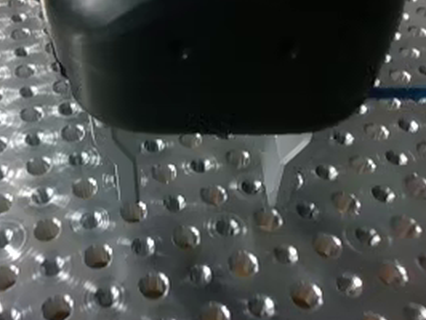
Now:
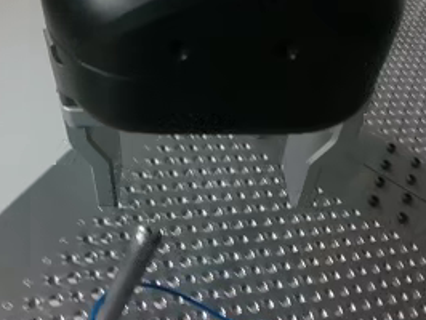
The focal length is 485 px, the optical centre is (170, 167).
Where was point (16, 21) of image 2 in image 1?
out of view
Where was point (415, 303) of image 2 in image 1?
out of view
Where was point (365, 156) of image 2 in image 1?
out of view
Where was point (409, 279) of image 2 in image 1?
out of view
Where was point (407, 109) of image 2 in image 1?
out of view
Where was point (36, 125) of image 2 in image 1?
out of view
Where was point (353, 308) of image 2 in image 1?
out of view
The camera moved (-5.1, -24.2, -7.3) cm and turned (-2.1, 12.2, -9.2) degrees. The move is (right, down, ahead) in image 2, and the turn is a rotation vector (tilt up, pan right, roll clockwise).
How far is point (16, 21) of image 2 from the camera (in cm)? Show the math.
In image 1: out of view, so can't triangulate
Depth ≈ 50.5 cm
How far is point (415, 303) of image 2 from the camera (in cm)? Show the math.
In image 1: out of view, so can't triangulate
Depth ≈ 41.0 cm
